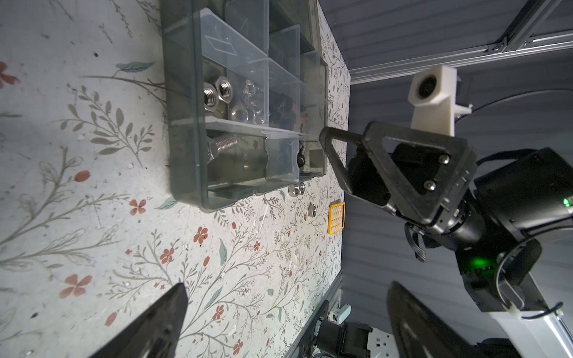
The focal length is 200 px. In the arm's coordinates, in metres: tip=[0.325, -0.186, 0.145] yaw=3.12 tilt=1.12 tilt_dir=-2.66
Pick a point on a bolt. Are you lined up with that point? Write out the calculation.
Bolt: at (428, 184)
Spot straight below the gripper: (137, 247)
Error right in the image ≈ 0.109 m
Error up in the image ≈ 0.046 m
Image right, in the arm's axes = (cos(yaw), sin(yaw)) = (cos(3.12), sin(3.12)) = (-1.000, 0.022)
Image up, in the arm's axes = (-sin(yaw), cos(yaw)) = (-0.022, -1.000)
Move = error right · image right + error up · image up = 0.109 · (-1.000, 0.022) + 0.046 · (-0.022, -1.000) = (-0.110, -0.044) m
New position = tip + move = (0.325, -0.186) + (-0.110, -0.044) = (0.215, -0.230) m
Distance to move = √((-0.110)² + (-0.044)²) = 0.118 m
Lined up (within 0.02 m)? 0.118 ≥ 0.02, so no
